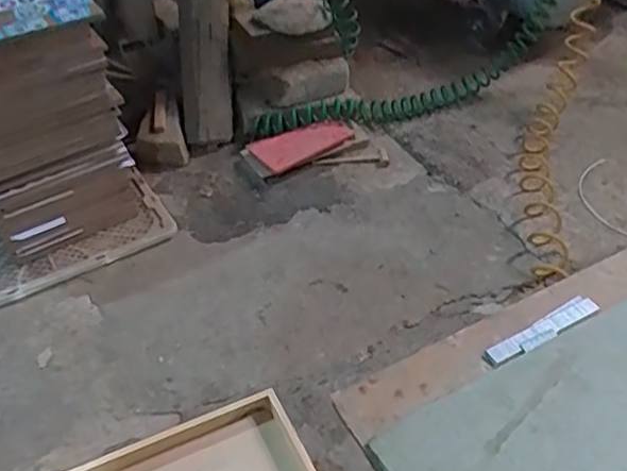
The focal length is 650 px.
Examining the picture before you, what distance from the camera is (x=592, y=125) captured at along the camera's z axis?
1628 millimetres

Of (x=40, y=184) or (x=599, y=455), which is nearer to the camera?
(x=599, y=455)

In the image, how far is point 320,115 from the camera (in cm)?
149.5

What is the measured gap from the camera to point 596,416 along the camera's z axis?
48.9 cm

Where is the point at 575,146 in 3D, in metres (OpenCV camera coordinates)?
(0.623, -0.212, 1.548)

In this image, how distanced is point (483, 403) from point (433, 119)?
1.187 metres

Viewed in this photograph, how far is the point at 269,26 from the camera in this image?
4.570 ft

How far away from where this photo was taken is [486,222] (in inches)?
52.13

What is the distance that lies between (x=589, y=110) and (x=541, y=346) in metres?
1.312

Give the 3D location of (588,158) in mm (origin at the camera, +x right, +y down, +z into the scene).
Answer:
(635, -177, 1506)

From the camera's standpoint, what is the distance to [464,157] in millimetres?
1504

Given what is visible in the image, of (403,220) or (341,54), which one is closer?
(403,220)

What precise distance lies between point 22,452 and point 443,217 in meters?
0.866

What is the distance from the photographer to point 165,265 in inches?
48.51

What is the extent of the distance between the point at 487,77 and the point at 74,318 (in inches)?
43.48

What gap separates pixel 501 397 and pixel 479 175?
101.4 cm

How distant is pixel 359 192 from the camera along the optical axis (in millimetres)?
1406

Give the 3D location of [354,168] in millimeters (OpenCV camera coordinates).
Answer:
(92, -150, 1462)

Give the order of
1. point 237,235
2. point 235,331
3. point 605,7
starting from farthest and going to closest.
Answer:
point 605,7 > point 237,235 > point 235,331

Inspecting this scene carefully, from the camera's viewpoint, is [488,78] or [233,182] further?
[488,78]

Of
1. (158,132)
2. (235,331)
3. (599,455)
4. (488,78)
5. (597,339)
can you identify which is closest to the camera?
(599,455)

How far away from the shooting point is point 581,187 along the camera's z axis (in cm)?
140.6

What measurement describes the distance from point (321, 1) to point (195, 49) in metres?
0.295
